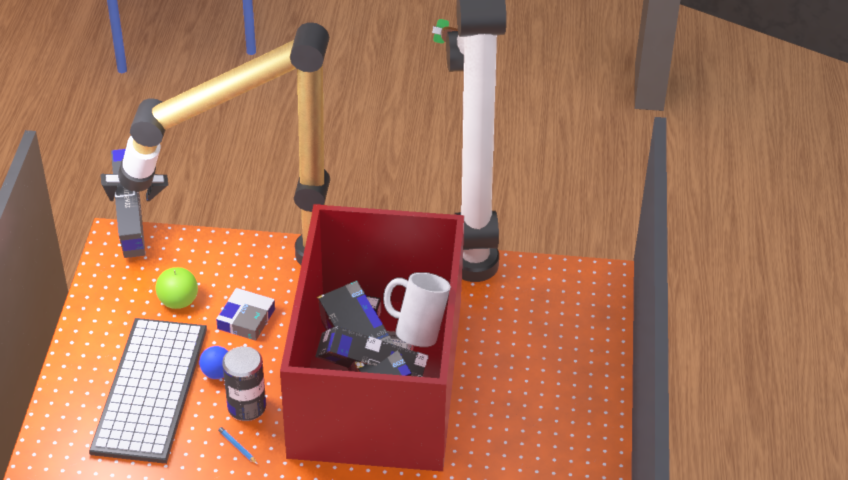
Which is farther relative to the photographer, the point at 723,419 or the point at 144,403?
the point at 723,419

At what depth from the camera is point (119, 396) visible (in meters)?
2.775

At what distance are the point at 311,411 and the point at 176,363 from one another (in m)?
0.333

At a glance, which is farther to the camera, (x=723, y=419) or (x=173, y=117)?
(x=723, y=419)

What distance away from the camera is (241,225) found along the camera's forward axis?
14.210 feet

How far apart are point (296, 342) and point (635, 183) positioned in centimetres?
201.3

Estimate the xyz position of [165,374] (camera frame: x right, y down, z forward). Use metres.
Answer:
(-0.443, 0.230, 2.811)

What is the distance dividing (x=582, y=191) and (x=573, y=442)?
1.775 metres

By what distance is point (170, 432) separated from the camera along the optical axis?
2.726m

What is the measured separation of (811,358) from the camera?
158.54 inches

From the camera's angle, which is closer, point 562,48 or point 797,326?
point 797,326

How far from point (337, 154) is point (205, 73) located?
0.528 metres

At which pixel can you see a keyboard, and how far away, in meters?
(149, 391), 2.784 meters

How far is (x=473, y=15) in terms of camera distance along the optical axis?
8.756ft

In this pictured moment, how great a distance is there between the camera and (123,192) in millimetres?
2970

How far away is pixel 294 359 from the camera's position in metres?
2.631

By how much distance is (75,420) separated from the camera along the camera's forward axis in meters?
2.759

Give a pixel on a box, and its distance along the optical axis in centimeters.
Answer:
[245,314], 289.9 centimeters

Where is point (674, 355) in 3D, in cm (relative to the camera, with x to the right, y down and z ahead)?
(61.4, 28.3, 402.8)
